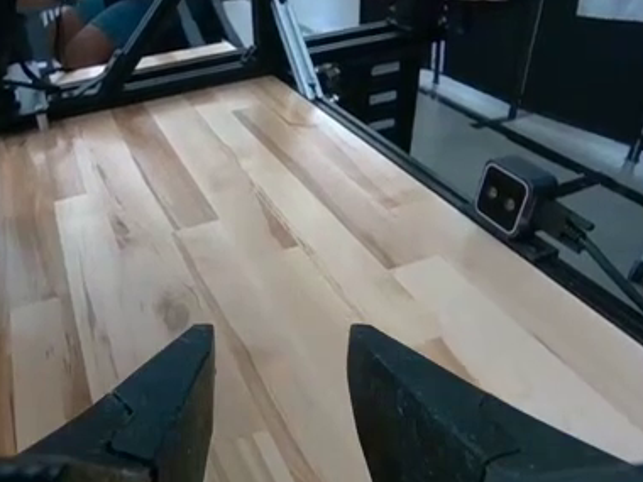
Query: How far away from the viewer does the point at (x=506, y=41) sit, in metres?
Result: About 2.456 metres.
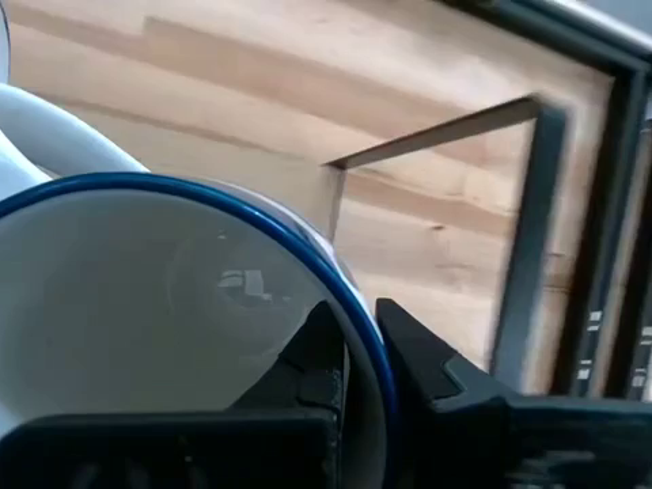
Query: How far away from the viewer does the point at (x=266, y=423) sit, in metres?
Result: About 0.035 metres.
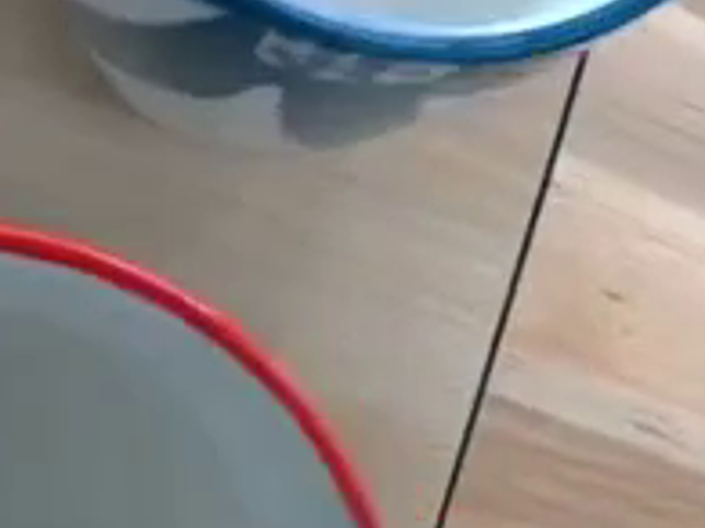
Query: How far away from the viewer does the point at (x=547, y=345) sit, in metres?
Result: About 0.279 metres.
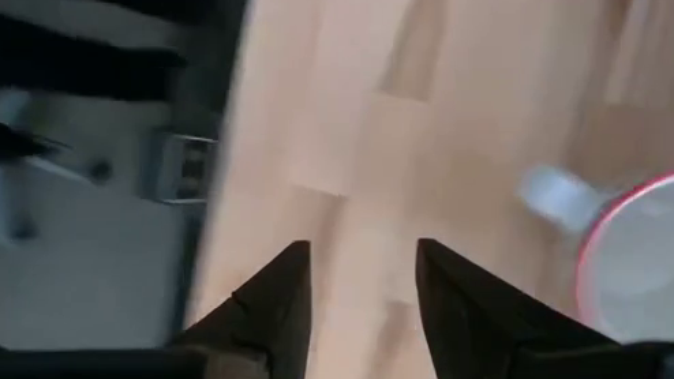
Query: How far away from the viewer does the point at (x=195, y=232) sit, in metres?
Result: About 0.318 metres.
